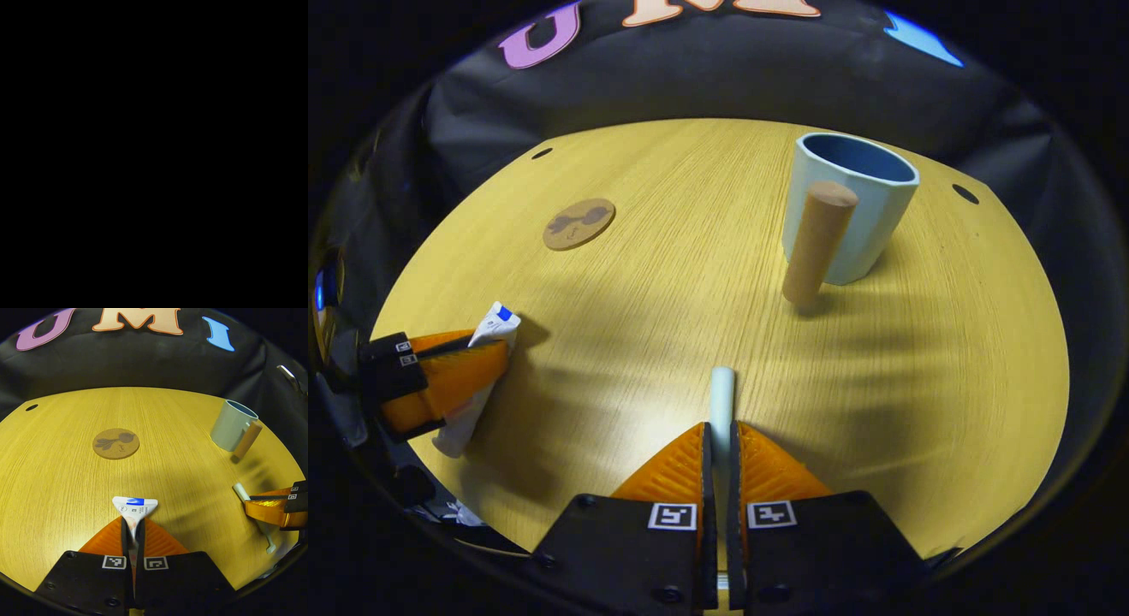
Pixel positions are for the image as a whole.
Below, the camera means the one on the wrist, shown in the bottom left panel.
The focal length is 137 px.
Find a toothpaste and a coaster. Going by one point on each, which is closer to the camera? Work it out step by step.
Toothpaste: at (134, 511), depth ≈ 13.8 cm
Coaster: at (115, 443), depth ≈ 24.3 cm
Comparison: 13.8 < 24.3
Closer: toothpaste
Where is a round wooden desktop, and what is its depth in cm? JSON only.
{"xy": [42, 487], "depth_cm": 17.6}
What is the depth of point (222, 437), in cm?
24.2
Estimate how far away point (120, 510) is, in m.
0.14
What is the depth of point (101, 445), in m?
0.24
